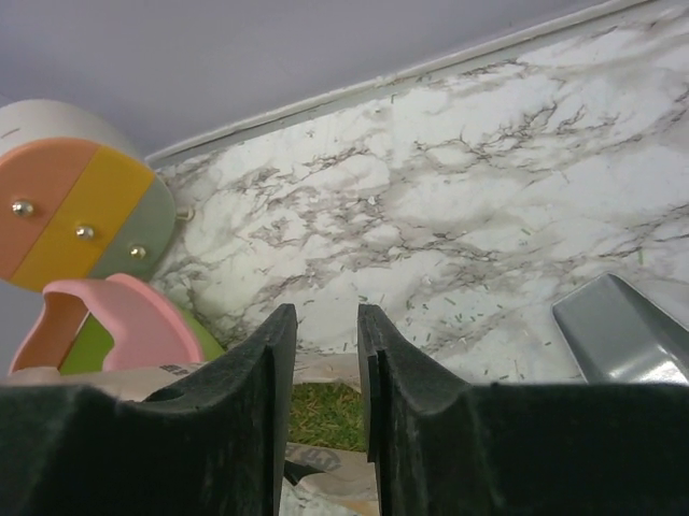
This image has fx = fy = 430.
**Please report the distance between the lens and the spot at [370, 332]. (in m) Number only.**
0.113

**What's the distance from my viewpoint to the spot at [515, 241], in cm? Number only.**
39.1

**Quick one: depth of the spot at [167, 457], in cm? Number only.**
4.7

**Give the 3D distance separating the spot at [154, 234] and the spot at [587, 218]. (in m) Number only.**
0.560

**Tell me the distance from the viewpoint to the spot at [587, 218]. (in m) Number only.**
0.364

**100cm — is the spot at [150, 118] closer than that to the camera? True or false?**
True

